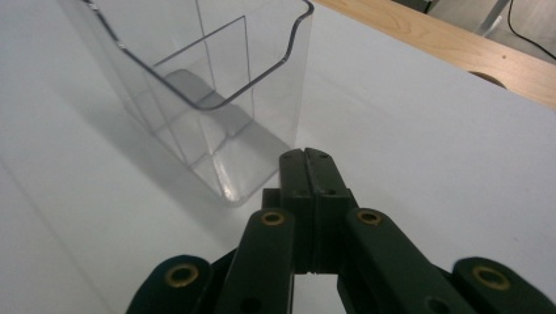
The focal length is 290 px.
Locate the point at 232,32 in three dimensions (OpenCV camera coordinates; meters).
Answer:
(-0.022, -0.062, 0.142)

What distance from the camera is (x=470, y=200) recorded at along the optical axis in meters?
0.176

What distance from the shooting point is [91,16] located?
4.61 inches

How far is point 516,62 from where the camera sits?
0.923 feet

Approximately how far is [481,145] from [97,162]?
0.265m

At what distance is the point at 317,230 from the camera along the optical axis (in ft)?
0.253

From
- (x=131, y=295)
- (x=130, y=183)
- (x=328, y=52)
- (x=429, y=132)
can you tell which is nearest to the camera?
(x=131, y=295)

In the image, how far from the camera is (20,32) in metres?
0.266

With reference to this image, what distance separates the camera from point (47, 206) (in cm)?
17.2

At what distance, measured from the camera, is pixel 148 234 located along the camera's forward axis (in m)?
0.163

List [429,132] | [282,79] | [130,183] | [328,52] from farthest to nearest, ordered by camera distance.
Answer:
[328,52], [429,132], [130,183], [282,79]

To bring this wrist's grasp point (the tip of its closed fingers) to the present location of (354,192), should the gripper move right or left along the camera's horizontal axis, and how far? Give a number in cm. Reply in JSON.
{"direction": "right", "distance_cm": 4.0}

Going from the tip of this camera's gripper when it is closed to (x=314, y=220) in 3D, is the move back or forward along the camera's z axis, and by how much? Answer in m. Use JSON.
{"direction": "back", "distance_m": 0.035}

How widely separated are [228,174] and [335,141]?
0.088m

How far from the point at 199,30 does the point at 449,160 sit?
0.606ft

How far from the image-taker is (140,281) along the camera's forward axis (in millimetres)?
149

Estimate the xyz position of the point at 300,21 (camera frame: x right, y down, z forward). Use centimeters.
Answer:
(0.9, -5.0, 10.6)

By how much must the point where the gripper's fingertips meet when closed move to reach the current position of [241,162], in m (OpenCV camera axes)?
(-0.027, -0.003, 0.031)

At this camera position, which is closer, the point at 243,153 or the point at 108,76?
the point at 243,153

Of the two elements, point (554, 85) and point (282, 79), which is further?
point (554, 85)

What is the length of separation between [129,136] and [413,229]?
19.7cm

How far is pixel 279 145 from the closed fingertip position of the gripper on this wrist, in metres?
0.054

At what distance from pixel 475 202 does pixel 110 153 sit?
23.9 centimetres

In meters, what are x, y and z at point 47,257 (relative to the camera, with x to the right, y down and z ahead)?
(-0.126, 0.056, 0.156)

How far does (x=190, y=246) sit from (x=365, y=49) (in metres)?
0.221

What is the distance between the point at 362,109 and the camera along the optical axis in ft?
0.716
